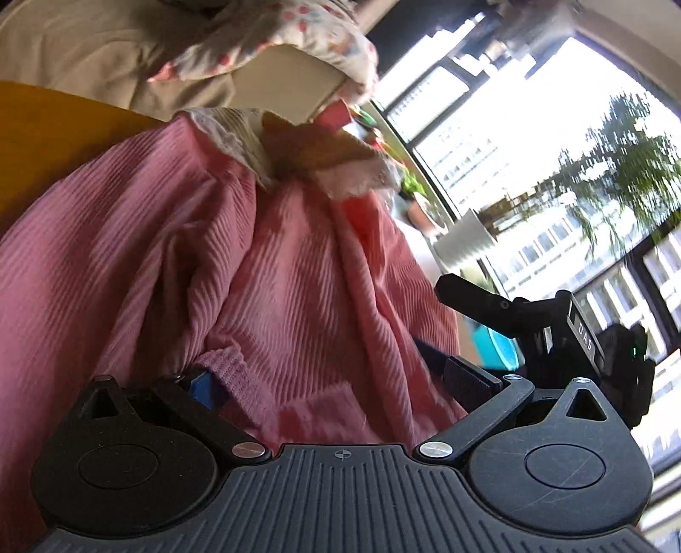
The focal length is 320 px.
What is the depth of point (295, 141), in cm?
24.9
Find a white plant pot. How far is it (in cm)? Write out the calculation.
Pixel: (469, 238)
Opposite edges: (451, 228), (475, 259)
Apparent span = sqrt((475 - 451)^2 + (259 - 228)^2) = 39 px
Physical span: about 23.9 cm
Distance from the camera = focal length * physical span / apparent span = 320 * 23.9 / 39 = 196.1 cm
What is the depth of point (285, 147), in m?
0.248
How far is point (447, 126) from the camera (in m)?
2.536
